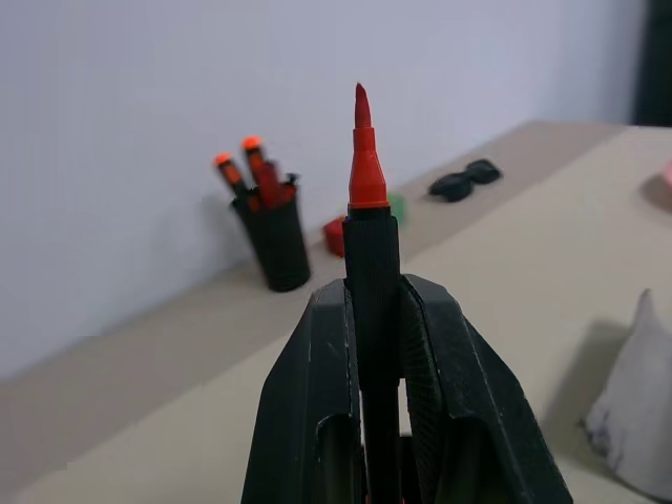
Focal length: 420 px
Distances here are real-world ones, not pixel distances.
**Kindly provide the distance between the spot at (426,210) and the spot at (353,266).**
Somewhere around 56.0 cm.

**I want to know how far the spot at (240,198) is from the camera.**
Depth: 45.7 cm.

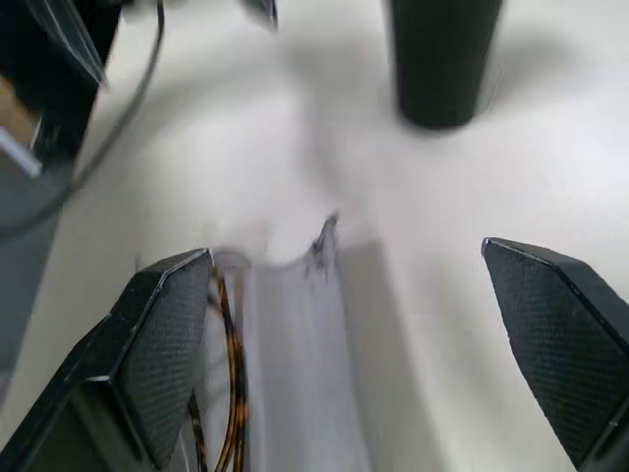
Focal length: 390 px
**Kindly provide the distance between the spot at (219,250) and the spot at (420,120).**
Somewhere around 14.0 cm.

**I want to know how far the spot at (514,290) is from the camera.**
Depth: 8.8 cm.

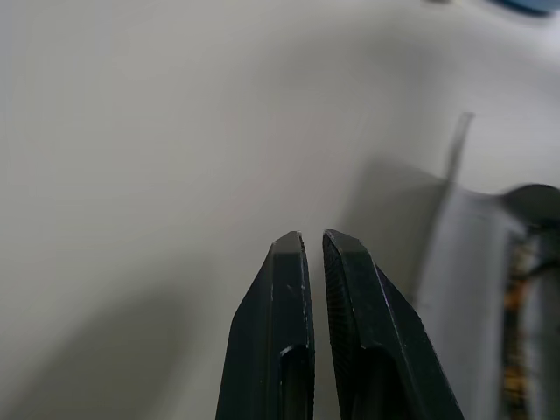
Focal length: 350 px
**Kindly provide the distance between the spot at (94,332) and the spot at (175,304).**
Somewhere around 2.7 cm.

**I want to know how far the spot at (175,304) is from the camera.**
Depth: 12.2 cm.

